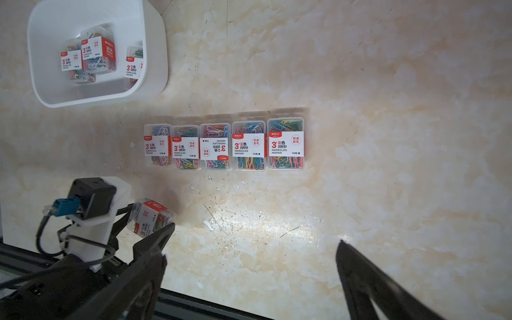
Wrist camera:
> how far to the white storage box at column 155, row 67 from gripper tips in each direction
I need it in cm.
14.8 centimeters to the left, 7.8 centimeters up, 23.8 centimeters forward
